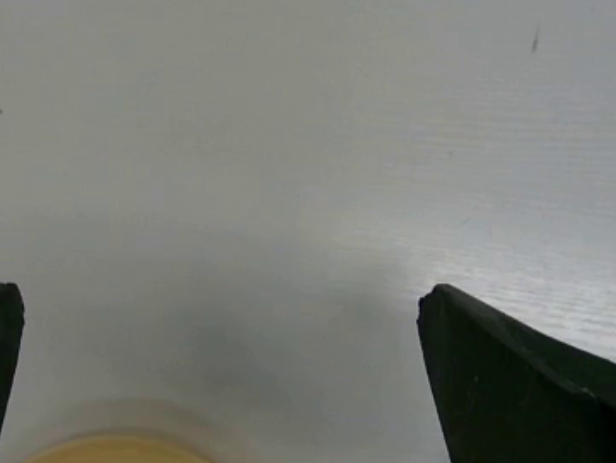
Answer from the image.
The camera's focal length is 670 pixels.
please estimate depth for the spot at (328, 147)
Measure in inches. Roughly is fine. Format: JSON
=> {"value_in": 14}
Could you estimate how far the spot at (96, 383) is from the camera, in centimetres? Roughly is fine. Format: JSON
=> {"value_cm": 36}
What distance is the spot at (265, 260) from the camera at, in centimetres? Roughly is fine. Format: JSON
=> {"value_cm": 36}
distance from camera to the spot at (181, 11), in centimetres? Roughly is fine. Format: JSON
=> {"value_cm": 37}
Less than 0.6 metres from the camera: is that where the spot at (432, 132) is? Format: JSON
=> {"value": true}
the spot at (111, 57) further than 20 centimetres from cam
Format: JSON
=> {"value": true}
